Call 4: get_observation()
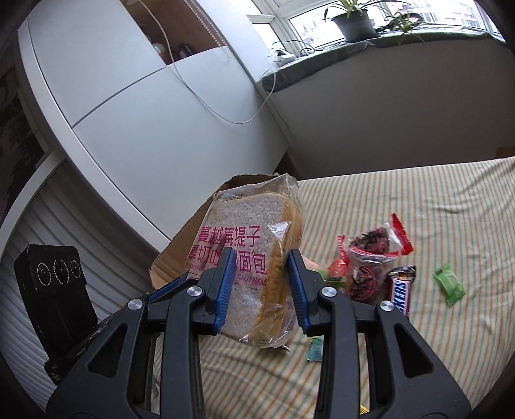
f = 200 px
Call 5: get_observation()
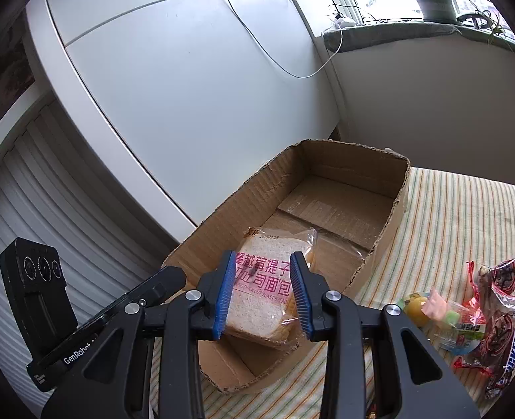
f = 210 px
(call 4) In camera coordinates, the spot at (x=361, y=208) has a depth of 0.260 m.
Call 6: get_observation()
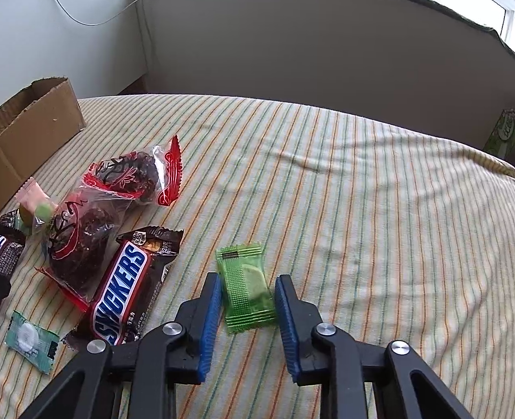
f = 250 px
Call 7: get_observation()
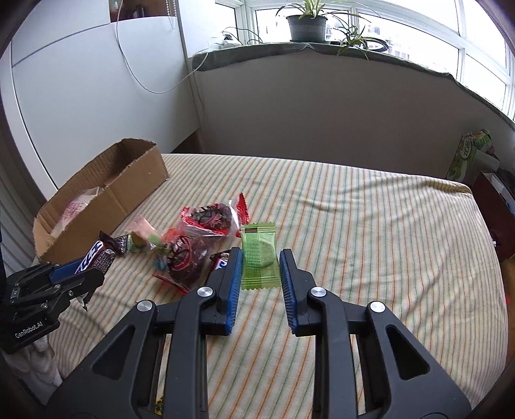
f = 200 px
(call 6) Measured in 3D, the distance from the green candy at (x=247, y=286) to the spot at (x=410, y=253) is 0.106 m.
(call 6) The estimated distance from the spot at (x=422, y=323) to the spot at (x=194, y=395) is 0.127 m.
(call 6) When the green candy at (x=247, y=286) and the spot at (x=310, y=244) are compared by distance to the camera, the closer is the green candy at (x=247, y=286).
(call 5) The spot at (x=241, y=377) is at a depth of 0.130 m.
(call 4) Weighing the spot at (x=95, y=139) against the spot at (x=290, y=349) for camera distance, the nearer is the spot at (x=290, y=349).
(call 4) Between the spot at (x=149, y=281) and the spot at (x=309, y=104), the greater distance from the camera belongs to the spot at (x=309, y=104).
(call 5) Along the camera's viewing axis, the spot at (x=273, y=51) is 0.377 m out.
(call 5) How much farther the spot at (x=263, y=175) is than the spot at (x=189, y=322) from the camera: 0.203 m.
